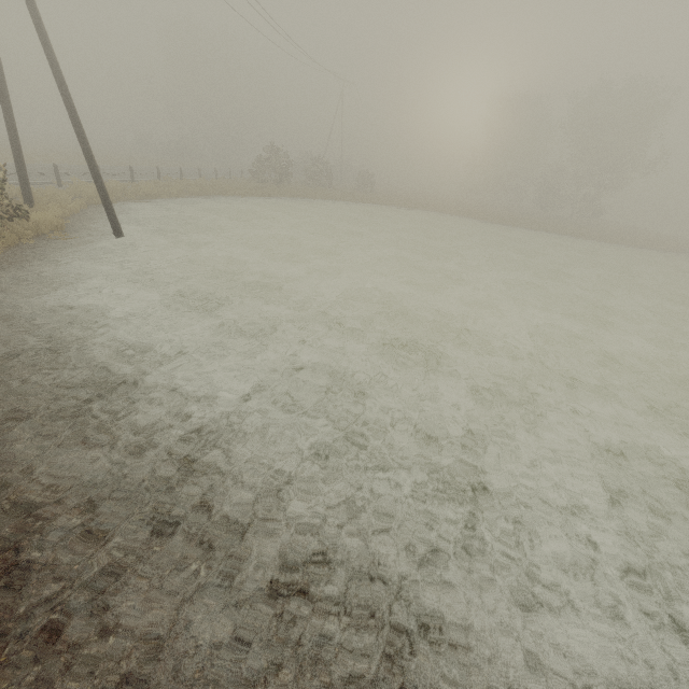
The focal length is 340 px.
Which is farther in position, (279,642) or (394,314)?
(394,314)

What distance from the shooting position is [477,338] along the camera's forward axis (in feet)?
29.3

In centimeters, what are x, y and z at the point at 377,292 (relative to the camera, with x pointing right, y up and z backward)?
(105, 167, -1100)

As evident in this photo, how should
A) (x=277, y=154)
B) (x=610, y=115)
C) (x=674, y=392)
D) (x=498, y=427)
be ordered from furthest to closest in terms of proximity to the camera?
(x=610, y=115) > (x=277, y=154) > (x=674, y=392) > (x=498, y=427)

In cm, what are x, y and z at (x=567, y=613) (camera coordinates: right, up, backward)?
(210, -253, -324)

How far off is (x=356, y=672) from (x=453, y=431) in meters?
3.43

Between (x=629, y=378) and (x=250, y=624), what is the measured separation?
30.8 ft

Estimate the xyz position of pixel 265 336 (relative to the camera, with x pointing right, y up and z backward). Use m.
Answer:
(-1.66, 0.17, -7.21)

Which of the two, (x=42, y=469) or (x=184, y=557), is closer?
(x=184, y=557)

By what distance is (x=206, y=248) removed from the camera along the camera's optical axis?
1248 cm

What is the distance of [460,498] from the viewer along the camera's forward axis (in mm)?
4230

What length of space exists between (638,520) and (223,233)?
51.1ft

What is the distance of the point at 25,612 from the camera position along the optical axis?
2605mm

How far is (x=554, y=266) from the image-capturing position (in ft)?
62.2

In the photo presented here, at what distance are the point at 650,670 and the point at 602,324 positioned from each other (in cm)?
1094

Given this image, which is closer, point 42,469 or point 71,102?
point 42,469

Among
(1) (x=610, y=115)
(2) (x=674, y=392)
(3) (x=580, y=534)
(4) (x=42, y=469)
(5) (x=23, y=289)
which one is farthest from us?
(1) (x=610, y=115)

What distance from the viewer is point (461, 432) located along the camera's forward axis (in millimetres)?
5406

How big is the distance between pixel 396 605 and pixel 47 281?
9538 millimetres

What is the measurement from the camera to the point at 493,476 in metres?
4.67
